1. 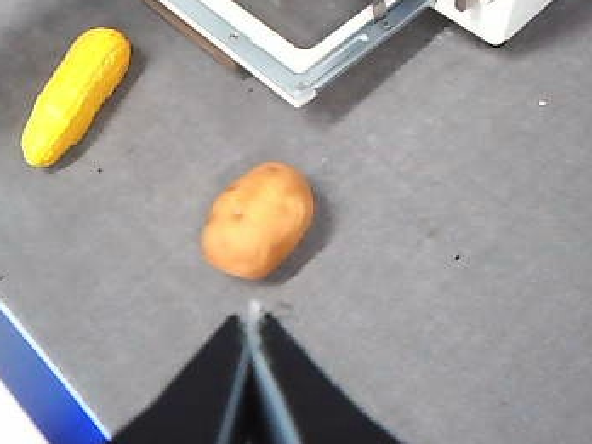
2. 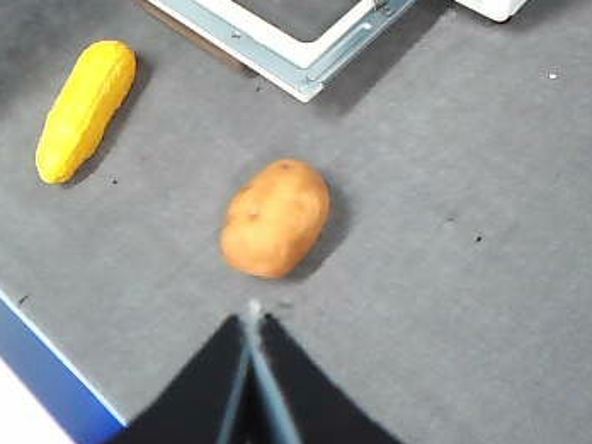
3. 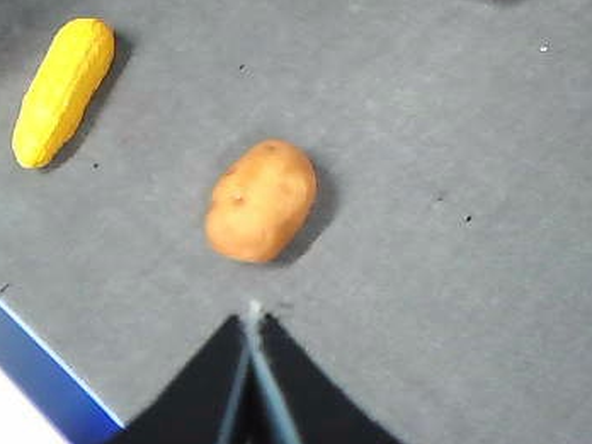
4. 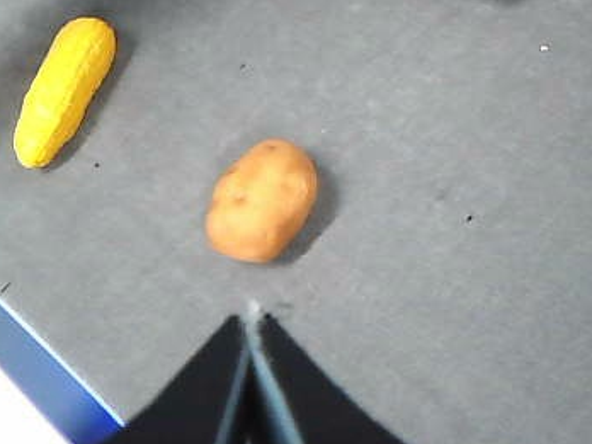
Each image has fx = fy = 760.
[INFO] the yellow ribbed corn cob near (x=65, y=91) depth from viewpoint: 22.0 inches
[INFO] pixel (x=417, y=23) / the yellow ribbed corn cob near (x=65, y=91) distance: 10.9 inches
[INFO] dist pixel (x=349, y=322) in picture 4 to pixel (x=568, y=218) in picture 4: 6.4 inches
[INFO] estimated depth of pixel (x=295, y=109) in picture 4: 22.8 inches
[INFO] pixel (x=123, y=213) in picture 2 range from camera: 22.6 inches
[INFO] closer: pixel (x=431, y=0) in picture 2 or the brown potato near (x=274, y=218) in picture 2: the brown potato near (x=274, y=218) in picture 2
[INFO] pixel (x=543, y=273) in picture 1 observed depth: 21.2 inches
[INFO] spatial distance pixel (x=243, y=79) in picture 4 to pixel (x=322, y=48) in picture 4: 2.6 inches
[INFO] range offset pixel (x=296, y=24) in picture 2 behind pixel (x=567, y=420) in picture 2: 6.3 inches
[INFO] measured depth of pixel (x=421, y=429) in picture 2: 19.1 inches
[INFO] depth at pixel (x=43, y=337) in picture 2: 21.1 inches
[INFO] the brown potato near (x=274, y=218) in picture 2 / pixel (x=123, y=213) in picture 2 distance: 5.4 inches
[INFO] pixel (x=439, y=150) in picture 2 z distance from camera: 22.8 inches
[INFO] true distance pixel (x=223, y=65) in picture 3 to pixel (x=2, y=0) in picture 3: 8.5 inches
